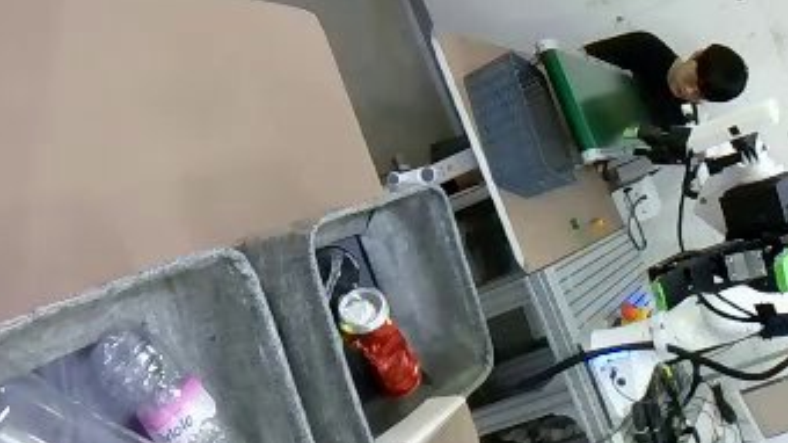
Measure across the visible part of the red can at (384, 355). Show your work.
Actual size ≈ 11.9 cm
Endpoints: (350, 291), (405, 393)
Apparent size = sqrt((405 - 350)^2 + (393 - 291)^2) = 116 px
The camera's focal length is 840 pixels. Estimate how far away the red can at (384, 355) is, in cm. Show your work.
Depth = focal length * actual size / apparent size = 840 * 11.9 / 116 = 86.2 cm
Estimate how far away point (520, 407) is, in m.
1.989
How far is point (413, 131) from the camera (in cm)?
307.2
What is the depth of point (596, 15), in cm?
292.2
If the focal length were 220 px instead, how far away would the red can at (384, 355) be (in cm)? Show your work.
Depth = focal length * actual size / apparent size = 220 * 11.9 / 116 = 22.6 cm
